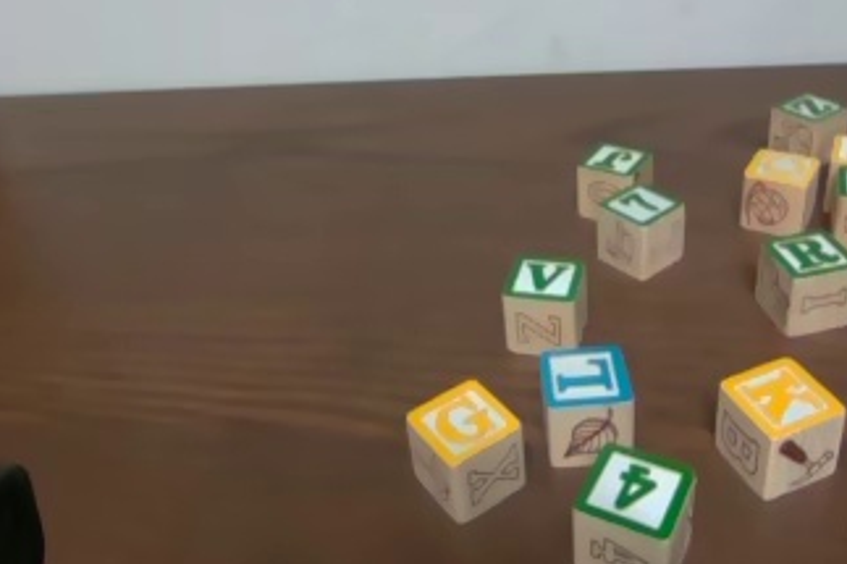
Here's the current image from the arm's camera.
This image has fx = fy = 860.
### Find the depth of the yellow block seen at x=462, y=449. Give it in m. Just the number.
0.280

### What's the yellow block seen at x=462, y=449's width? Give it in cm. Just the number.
4.0

